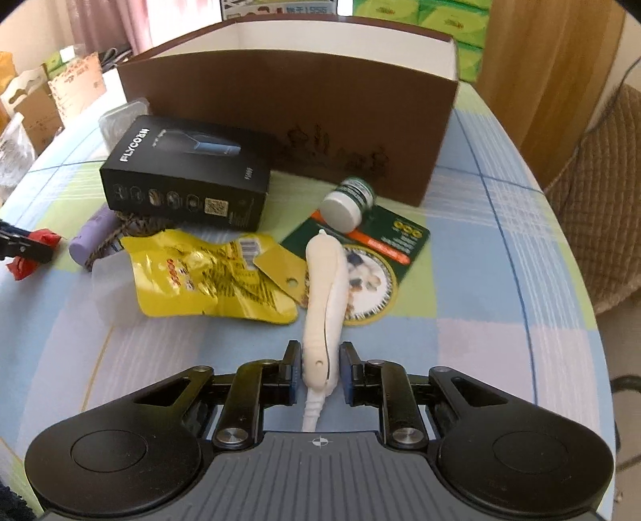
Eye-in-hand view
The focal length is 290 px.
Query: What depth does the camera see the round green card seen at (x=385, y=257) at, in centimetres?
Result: 21.7 cm.
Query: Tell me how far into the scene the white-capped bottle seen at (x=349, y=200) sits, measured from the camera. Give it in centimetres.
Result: 21.0 cm.
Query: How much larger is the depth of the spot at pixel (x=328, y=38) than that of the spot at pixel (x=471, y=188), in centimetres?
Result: 7.3 cm.
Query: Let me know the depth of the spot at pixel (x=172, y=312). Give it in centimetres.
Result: 13.8 cm.
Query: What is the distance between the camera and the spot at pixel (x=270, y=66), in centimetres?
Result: 18.5 cm.
